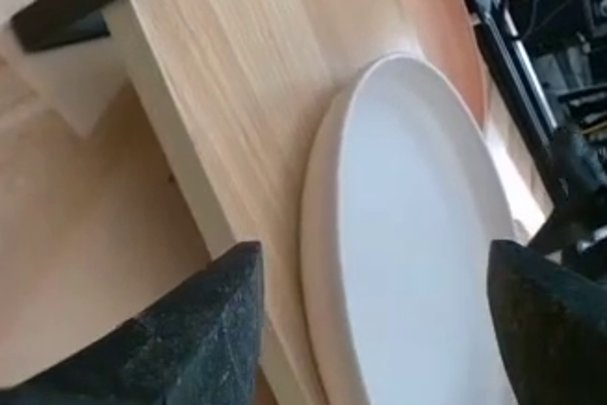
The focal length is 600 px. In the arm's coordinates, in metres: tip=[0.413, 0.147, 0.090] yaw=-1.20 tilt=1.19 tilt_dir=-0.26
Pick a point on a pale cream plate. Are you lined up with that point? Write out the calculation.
Pale cream plate: pixel (405, 249)
Where the gripper would land if lowered straight down: (49, 329)
Error right in the picture ≈ 0.117 m
Error up in the picture ≈ 0.048 m
Picture right, in the arm's axes = (cos(yaw), sin(yaw)) = (cos(-1.20), sin(-1.20)) = (0.362, -0.932)
Picture up, in the arm's axes = (-sin(yaw), cos(yaw)) = (0.932, 0.362)
Move = error right · picture right + error up · picture up = 0.117 · (0.362, -0.932) + 0.048 · (0.932, 0.362) = (0.087, -0.092) m
Target = tip + move = (0.413, 0.147) + (0.087, -0.092) = (0.500, 0.055) m
Length of the move = √(0.087² + (-0.092)²) = 0.127 m
Lined up (within 0.02 m)? 0.127 ≥ 0.02, so no
